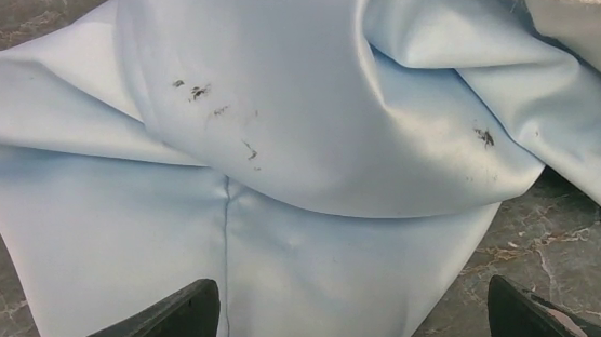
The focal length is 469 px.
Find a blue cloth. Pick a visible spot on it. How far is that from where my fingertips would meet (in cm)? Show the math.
Where the fingertips would meet: at (352, 289), depth: about 14.9 cm
Blue cloth: at (304, 188), depth: about 17.3 cm
Ahead = object depth - fingertip depth = 17.3 - 14.9 = 2.4 cm
Right of the fingertips: about -1.8 cm
Down from the fingertips: about -3.5 cm
Total distance = sqrt(ahead^2 + right^2 + down^2) = sqrt(2.4^2 + (-1.8)^2 + (-3.5)^2) = 4.6 cm
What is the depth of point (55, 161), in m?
0.20
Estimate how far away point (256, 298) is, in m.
0.17
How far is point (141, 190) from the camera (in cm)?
19.5
